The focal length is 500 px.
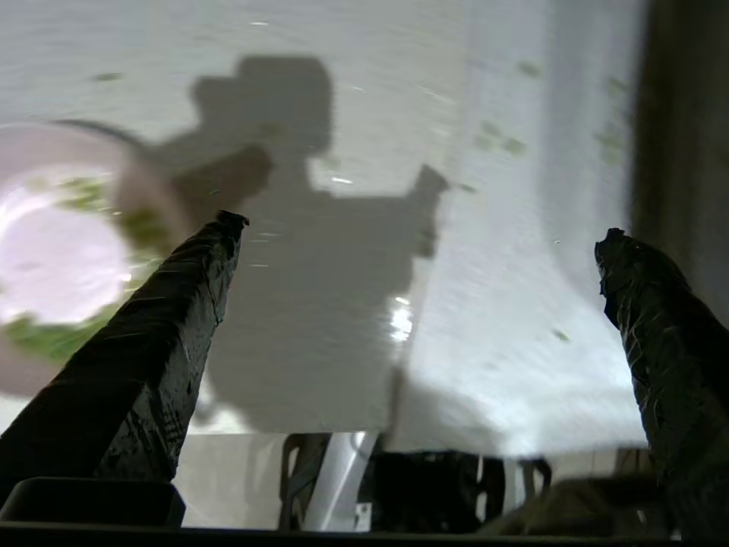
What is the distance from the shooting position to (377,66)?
28.5 cm

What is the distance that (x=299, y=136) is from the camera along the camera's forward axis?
27.5 centimetres

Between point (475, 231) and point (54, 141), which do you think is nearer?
point (54, 141)

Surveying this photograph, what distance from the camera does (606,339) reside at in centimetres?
34.1

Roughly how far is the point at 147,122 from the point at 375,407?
203mm

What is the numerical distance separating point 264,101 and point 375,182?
0.247 ft

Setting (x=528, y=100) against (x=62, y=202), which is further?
(x=528, y=100)

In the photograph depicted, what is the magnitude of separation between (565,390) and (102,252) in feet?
0.971

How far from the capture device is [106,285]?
25.3 cm

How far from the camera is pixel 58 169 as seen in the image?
24.3 cm

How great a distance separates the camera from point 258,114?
0.880ft

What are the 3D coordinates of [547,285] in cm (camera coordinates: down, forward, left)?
(0.8, 32.3, -12.0)

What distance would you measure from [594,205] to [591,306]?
0.068 metres

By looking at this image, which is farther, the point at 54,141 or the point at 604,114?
the point at 604,114

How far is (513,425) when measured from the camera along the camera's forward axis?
325 millimetres

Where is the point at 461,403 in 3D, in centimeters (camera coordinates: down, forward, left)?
(8.3, 31.2, -6.2)

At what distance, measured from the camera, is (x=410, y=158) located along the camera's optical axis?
29.4 centimetres

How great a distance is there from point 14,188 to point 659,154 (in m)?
0.386

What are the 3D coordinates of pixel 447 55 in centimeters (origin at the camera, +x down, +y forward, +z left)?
(-13.0, 29.6, -5.0)

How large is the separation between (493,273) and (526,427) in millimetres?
107

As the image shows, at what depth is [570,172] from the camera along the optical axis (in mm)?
324
